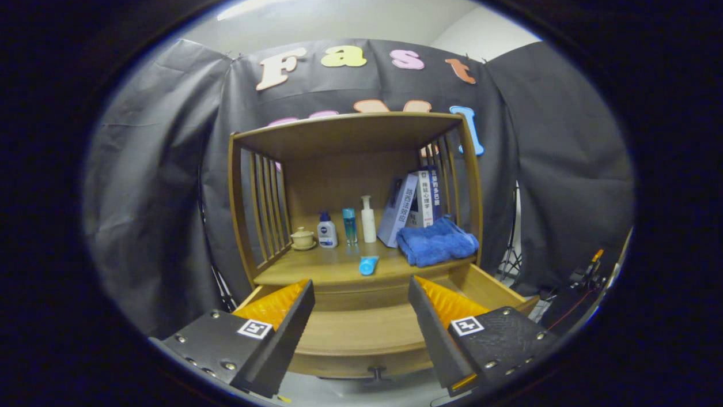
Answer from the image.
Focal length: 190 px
please estimate depth for the white-and-blue bottle at [326, 230]
(Unit: centimetres) Digits only.
Answer: 61.8
In this image, which is closer: the point at [434, 293] or the folded blue towel at [436, 242]?
Answer: point at [434, 293]
Now determine: the small blue tube at [368, 264] or the countertop at [330, 265], which is farther from the camera?
Answer: countertop
How far is the small lidded cup at [303, 238] beyond the wooden cabinet at [238, 202] as seen from the camera? (Unit: centimetres) Digits only.
Answer: 24.2
Would you say the white pump bottle at [368, 219] is behind the point at [382, 275], depth-wise, from the camera's view?
Answer: Yes.
From where this photo was taken, how far away is the point at [287, 270]? (Unit: centimetres) Digits only.
Answer: 42.4
